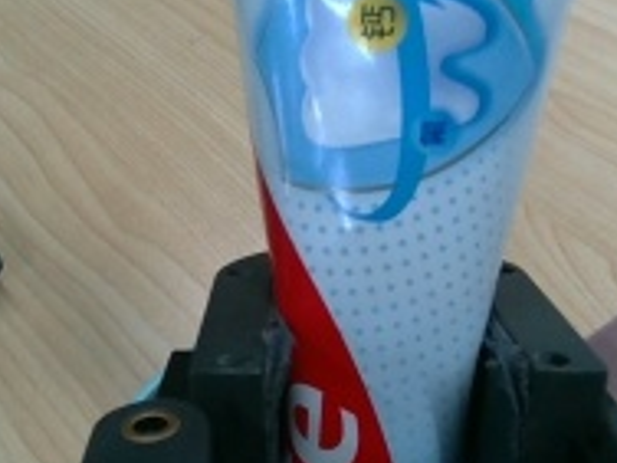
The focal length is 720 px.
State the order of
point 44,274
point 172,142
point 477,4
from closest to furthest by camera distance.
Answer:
point 477,4 < point 44,274 < point 172,142

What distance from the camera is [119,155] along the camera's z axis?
0.298m

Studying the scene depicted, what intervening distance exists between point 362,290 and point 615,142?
0.227 m

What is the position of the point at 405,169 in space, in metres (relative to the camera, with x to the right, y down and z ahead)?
(0.010, -0.006, 0.072)

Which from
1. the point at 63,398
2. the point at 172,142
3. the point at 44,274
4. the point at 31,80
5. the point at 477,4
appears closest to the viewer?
the point at 477,4

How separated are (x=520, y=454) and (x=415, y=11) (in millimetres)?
46

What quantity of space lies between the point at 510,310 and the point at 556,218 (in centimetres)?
17.8

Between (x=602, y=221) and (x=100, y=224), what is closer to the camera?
(x=602, y=221)

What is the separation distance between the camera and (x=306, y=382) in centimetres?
8.1

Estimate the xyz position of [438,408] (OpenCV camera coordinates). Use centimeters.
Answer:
(1.5, 2.0, 8.0)

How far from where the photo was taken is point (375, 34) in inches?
2.71

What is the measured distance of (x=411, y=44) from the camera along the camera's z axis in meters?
0.069

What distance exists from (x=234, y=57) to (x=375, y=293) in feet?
0.891

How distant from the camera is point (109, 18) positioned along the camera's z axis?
0.363m

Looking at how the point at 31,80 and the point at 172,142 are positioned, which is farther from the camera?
the point at 31,80

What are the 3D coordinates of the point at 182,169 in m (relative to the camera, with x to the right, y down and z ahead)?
(-0.051, -0.025, 0.289)

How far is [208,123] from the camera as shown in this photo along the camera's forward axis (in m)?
0.305

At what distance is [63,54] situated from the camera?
13.70 inches

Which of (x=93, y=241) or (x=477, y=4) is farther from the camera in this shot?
(x=93, y=241)

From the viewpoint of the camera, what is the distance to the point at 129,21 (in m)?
0.359

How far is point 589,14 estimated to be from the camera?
0.319 m

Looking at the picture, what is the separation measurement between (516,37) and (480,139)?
0.010m

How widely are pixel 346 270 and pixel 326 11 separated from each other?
0.026 m
